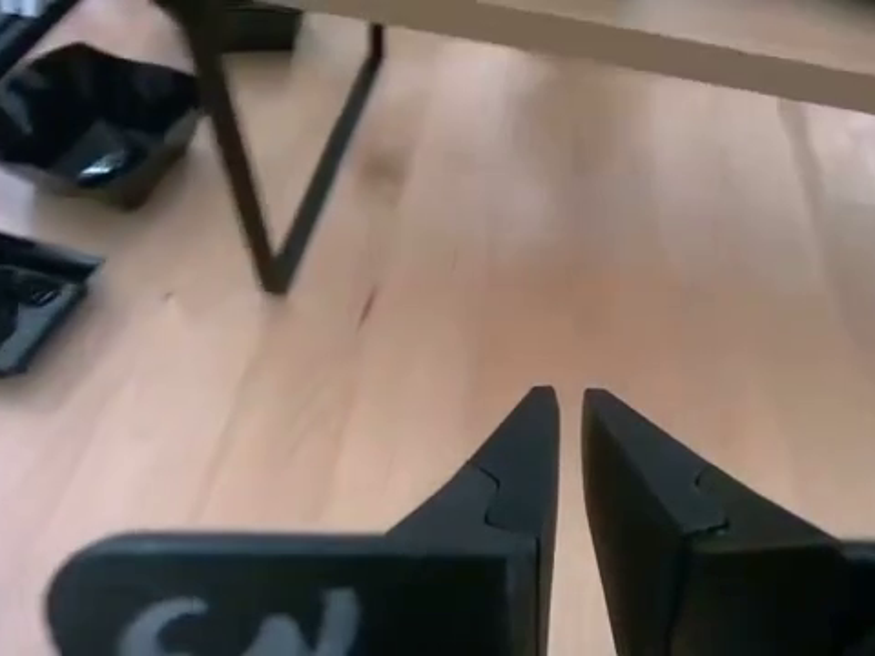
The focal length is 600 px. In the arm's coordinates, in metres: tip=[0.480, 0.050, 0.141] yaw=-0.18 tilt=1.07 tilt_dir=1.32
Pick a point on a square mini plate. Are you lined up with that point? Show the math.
Square mini plate: pixel (10, 288)
Going straight down, the gripper lands at: (491, 613)
Offset right in the image ≈ -0.208 m
Offset up in the image ≈ 0.115 m
Image right, in the arm's axes = (cos(yaw), sin(yaw)) = (cos(-0.18), sin(-0.18)) = (0.984, -0.179)
Image up, in the arm's axes = (-sin(yaw), cos(yaw)) = (0.179, 0.984)
Move = offset right × image right + offset up × image up = -0.208 × (0.984, -0.179) + 0.115 × (0.179, 0.984) = (-0.184, 0.150) m
Goal = tip + move = (0.480, 0.050) + (-0.184, 0.150) = (0.296, 0.200) m
Distance to move = √((-0.184)² + 0.150²) = 0.237 m
Lined up (within 0.02 m)? 0.237 ≥ 0.02, so no
